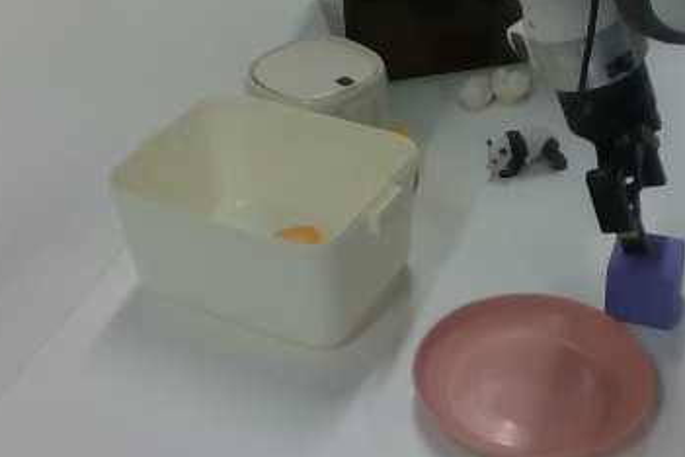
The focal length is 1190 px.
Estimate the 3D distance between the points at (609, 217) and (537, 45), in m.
0.165
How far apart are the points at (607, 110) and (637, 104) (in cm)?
2.5
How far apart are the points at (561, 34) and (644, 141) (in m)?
0.179
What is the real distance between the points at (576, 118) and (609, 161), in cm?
4.4
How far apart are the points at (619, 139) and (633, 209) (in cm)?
6.3
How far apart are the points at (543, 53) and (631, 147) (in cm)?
12.1
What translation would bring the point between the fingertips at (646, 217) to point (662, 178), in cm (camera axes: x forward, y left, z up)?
2.1, -1.9, 3.5
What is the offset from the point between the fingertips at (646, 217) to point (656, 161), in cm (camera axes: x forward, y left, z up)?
1.0, -1.1, 5.0
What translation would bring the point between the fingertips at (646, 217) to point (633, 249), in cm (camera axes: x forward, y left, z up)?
-4.4, 2.3, -2.6
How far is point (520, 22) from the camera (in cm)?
98.8
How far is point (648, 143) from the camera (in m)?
1.031
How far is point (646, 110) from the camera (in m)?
0.954
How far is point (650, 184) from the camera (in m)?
1.078
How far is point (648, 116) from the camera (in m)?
0.957
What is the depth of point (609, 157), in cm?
97.0
